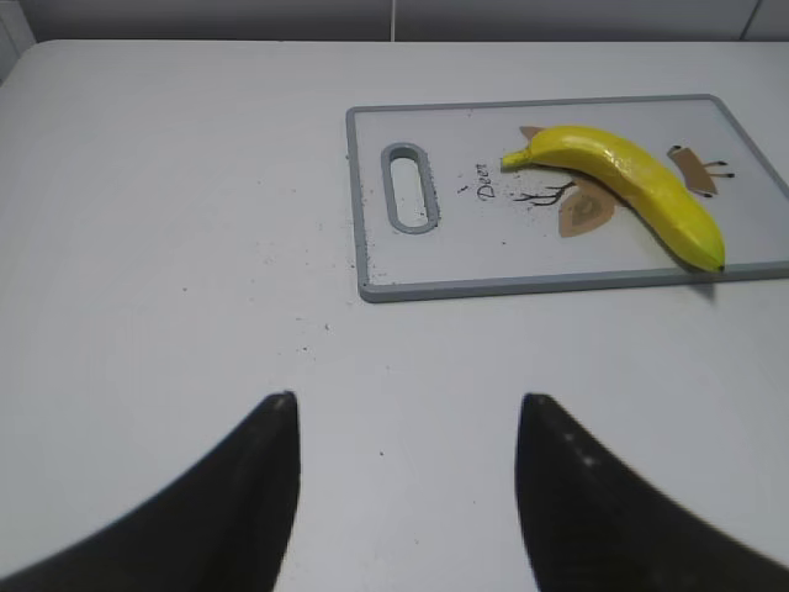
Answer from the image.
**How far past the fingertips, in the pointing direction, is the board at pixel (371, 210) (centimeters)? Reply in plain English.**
For the fingertips to be even with the board at pixel (371, 210), the arm must advance 36.4 cm.

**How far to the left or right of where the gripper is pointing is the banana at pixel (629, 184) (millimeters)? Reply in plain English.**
The lateral offset of the banana at pixel (629, 184) from the gripper fingertips is 178 mm right.

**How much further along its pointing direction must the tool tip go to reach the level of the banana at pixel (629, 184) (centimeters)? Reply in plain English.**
The along-axis distance from the fingertips to the banana at pixel (629, 184) works out to 37.0 cm.

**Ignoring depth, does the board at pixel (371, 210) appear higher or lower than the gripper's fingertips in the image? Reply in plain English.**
In the image, the board at pixel (371, 210) appears higher than the gripper's fingertips.

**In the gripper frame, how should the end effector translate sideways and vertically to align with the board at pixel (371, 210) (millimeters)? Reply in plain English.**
The in-plane displacement from the gripper axis to the board at pixel (371, 210) amounts to 23 mm left and 51 mm down.

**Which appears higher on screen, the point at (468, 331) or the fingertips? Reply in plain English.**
The point at (468, 331) is higher in the picture.

